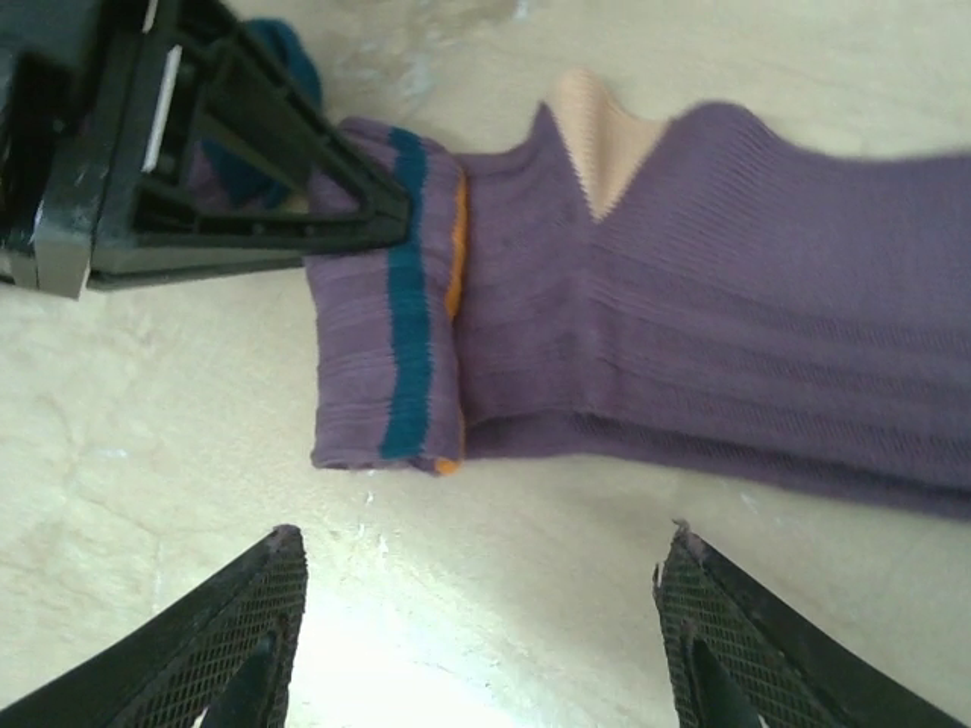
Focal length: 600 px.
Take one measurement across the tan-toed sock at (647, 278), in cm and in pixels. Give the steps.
Physical span ≈ 10.2 cm
Endpoints: (633, 459), (660, 123)
Span in pixels = √((660 − 633)² + (459 − 123)²) = 337 px
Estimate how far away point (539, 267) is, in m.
0.175
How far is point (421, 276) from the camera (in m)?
0.164
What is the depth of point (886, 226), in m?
0.158
